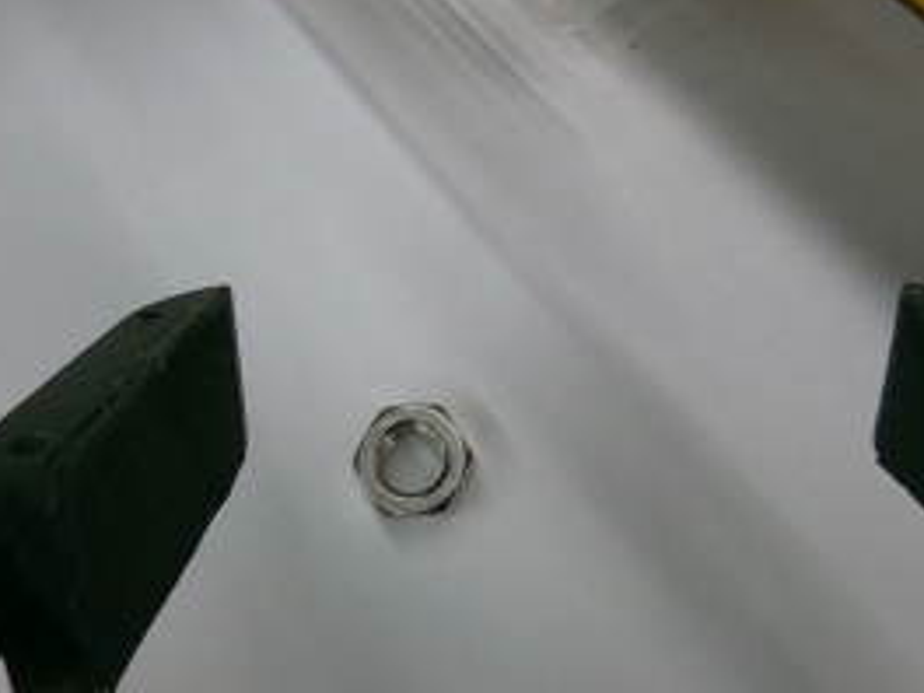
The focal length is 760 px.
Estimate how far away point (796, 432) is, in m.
0.16
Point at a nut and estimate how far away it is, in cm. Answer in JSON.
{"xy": [411, 421], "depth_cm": 15.8}
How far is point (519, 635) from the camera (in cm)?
14.6
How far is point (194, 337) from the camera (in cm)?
8.4
